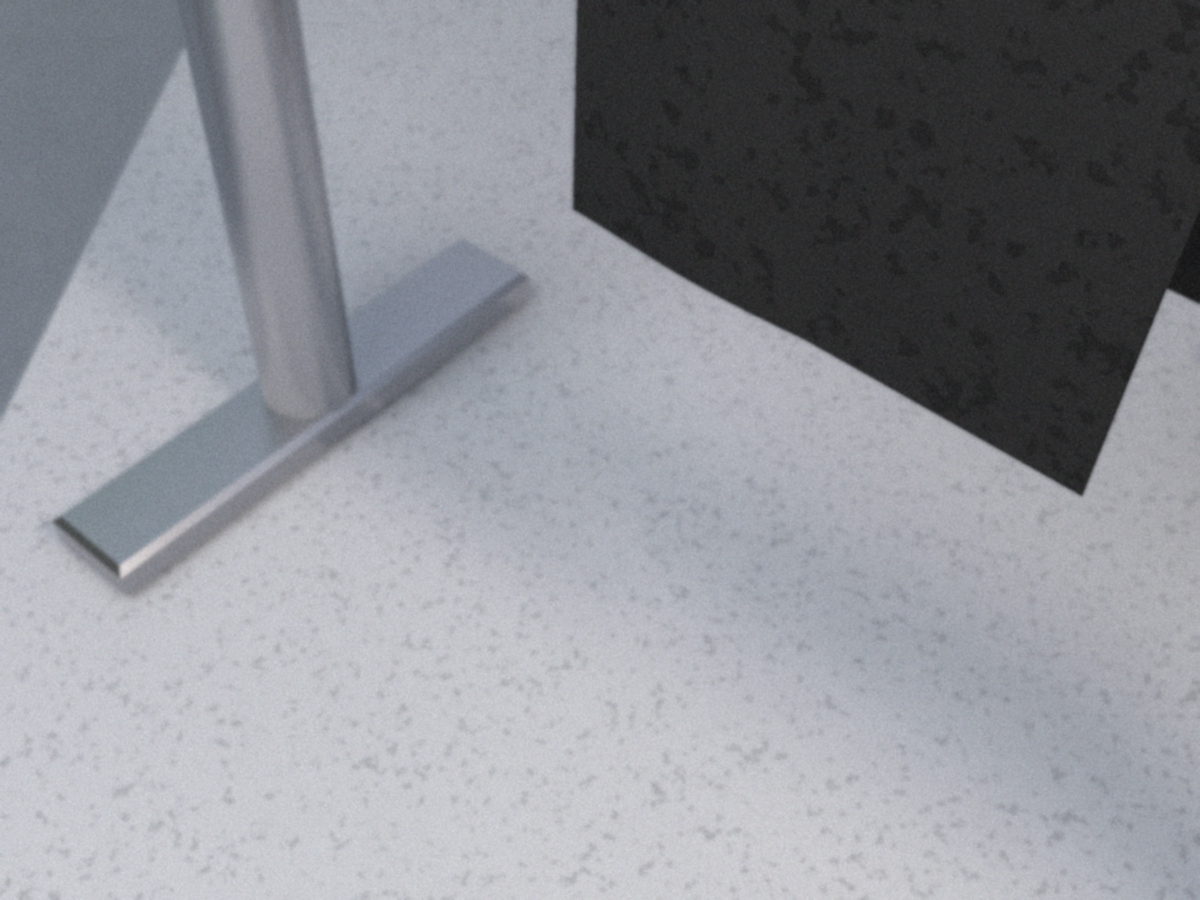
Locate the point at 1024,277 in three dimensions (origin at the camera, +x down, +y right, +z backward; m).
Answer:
(-0.025, 0.061, -0.210)

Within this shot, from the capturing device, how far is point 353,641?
0.386m

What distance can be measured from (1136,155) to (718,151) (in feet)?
0.229

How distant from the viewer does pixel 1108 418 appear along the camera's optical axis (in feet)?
0.701

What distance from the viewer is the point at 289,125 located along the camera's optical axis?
35.4cm

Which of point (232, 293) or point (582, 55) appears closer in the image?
point (582, 55)

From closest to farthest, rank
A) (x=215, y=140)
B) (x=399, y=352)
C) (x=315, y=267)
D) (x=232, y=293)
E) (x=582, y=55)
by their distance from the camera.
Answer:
(x=582, y=55) → (x=215, y=140) → (x=315, y=267) → (x=399, y=352) → (x=232, y=293)

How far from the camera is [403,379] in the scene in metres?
0.443

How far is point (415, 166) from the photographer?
524 millimetres

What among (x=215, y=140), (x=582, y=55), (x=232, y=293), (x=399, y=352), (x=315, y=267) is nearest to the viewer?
(x=582, y=55)

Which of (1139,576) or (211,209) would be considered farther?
(211,209)

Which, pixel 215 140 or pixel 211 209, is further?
pixel 211 209

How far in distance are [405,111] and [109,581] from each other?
230 mm

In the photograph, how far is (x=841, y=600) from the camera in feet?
1.302

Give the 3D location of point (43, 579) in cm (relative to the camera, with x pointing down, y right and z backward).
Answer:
(3.5, -15.1, -39.8)

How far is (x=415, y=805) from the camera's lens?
0.354m

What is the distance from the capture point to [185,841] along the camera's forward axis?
0.347 meters

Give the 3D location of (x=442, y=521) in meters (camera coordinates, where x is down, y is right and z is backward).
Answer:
(0.020, -0.044, -0.414)

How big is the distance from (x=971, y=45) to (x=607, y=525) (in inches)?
9.26

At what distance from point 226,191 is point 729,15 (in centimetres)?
18.6

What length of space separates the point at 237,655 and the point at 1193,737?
0.802ft

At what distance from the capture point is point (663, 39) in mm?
231

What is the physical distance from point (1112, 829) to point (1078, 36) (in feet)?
0.750
